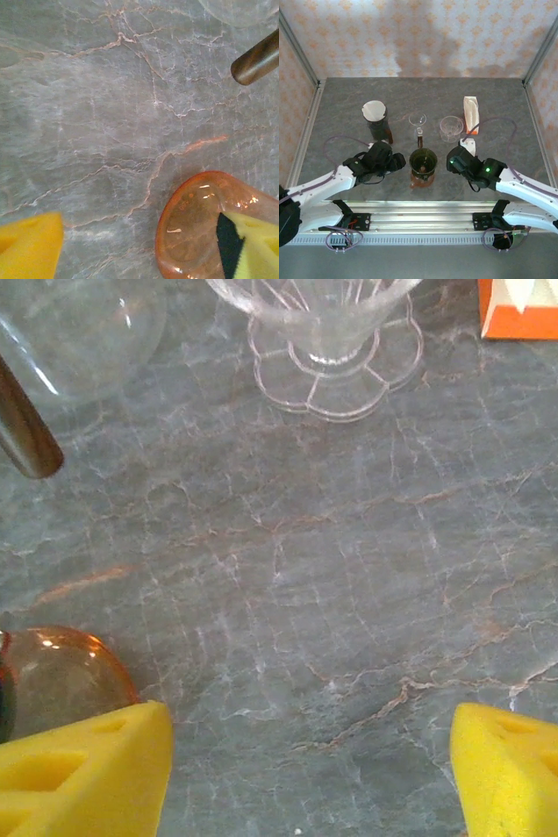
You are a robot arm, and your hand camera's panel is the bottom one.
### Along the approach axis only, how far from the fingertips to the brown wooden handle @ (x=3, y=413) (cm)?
about 13.5 cm

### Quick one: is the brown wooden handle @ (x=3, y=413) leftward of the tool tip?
yes

